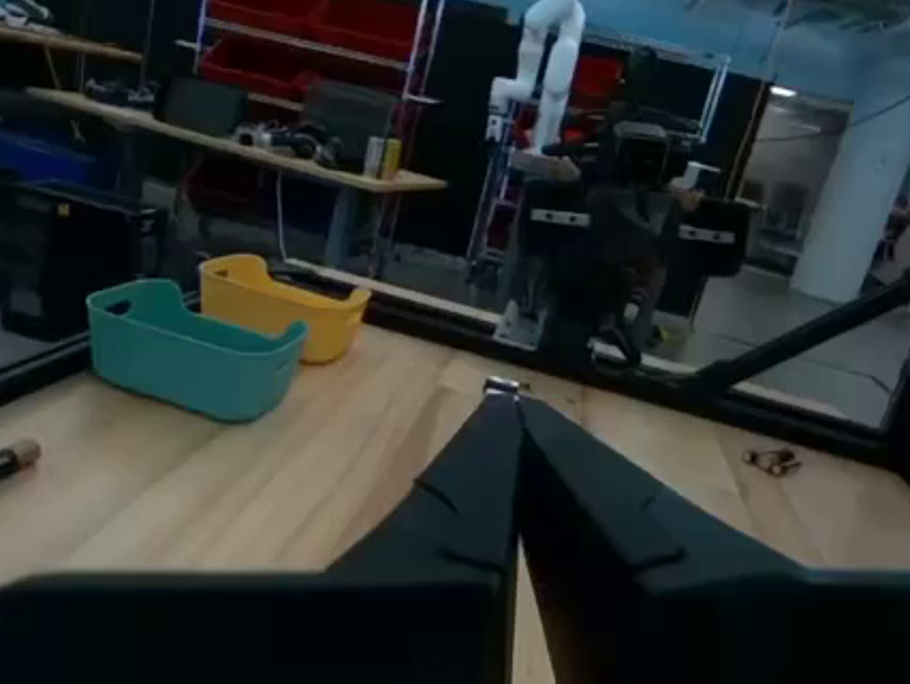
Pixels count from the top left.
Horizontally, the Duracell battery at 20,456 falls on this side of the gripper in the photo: left
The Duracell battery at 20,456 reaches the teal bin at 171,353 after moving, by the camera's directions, 1.9 inches right, 2.1 inches up and 3.8 inches forward.
